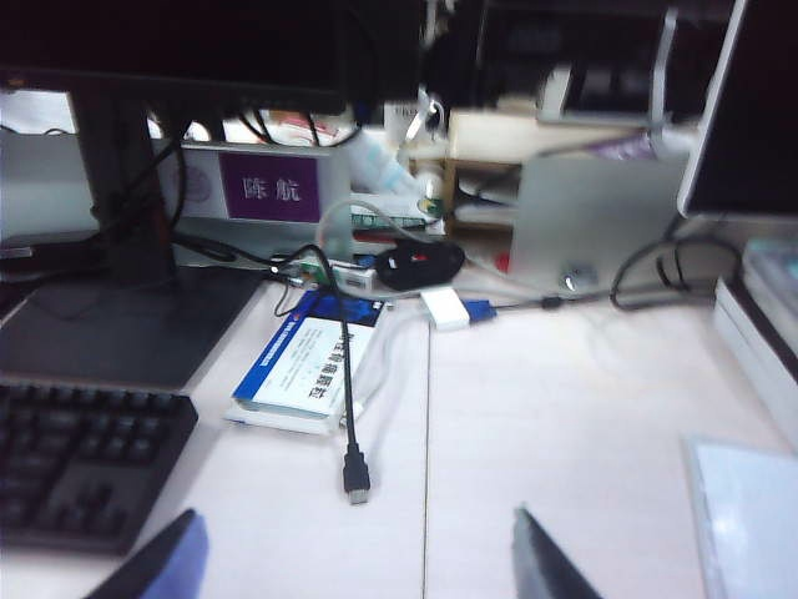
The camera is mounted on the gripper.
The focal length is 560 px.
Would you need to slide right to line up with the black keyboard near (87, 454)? No.
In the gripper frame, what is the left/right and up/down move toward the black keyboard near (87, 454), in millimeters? You'd move 226 millimeters left and 218 millimeters down.
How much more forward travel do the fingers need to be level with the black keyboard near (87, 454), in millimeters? That'd be 240 millimeters.
